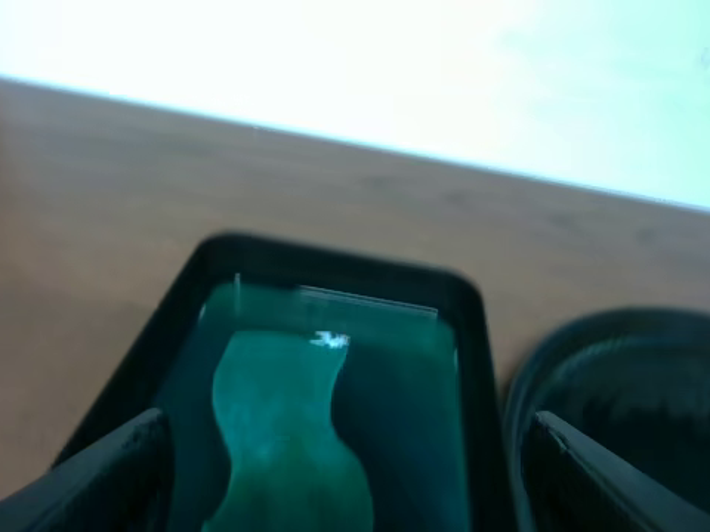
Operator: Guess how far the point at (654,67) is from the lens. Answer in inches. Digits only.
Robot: 19.4
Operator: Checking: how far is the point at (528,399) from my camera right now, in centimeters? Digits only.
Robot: 29.0
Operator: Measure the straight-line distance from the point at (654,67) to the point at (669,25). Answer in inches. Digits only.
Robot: 1.5
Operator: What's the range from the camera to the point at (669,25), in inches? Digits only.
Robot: 18.5
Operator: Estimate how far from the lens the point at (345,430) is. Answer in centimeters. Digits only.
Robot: 26.2
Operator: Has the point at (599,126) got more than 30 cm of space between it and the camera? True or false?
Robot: true
